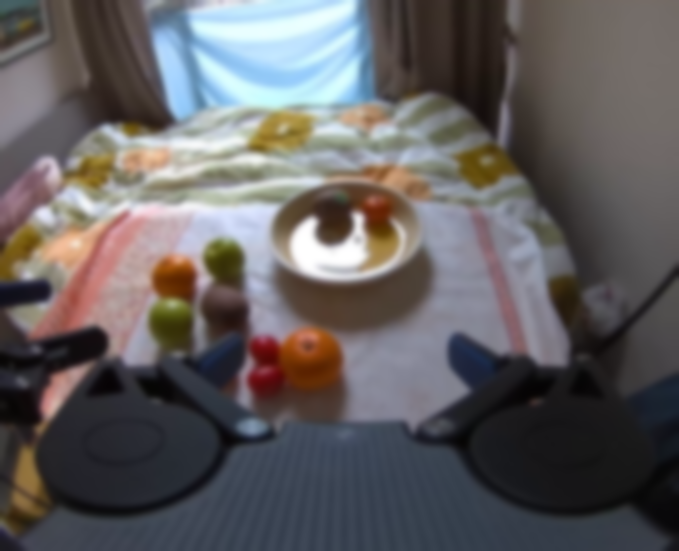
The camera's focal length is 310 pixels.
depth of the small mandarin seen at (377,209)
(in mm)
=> Roughly 417mm.
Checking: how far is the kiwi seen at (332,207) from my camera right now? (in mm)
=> Roughly 411mm.
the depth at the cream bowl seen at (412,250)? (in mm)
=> Roughly 351mm.
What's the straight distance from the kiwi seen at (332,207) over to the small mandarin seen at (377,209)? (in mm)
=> Roughly 59mm.
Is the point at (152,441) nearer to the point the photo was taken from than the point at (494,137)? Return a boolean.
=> True
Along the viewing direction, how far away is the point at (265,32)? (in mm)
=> Roughly 1228mm.
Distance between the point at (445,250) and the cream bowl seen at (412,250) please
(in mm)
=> Roughly 73mm.
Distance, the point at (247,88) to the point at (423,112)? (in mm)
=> Roughly 946mm.
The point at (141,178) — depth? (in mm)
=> Roughly 976mm.
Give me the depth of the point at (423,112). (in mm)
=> Roughly 1074mm.
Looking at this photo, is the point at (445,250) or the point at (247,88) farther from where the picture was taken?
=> The point at (247,88).
